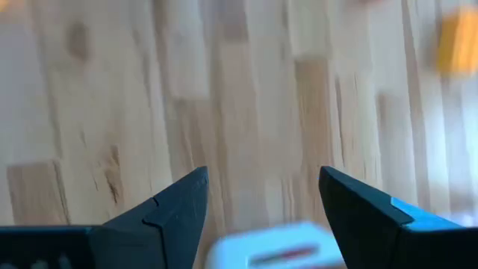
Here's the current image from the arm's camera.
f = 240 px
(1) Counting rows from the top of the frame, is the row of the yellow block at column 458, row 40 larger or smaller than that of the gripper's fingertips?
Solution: smaller
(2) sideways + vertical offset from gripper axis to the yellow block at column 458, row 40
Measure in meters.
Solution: right: 0.221 and up: 0.060
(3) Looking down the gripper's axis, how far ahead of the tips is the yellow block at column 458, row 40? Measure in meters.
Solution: 0.183
